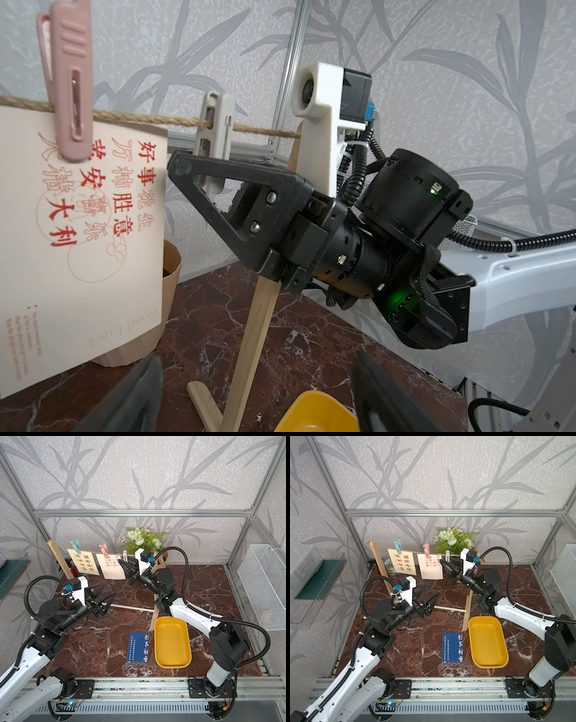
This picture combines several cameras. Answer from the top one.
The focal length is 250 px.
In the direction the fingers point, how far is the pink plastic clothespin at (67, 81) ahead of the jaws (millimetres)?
Projected onto the approach axis, the distance from the fingertips to the pink plastic clothespin at (67, 81) comes to 66mm.
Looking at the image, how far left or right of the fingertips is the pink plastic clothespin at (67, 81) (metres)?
The lateral move that lines the hand up with the pink plastic clothespin at (67, 81) is 0.085m to the left.
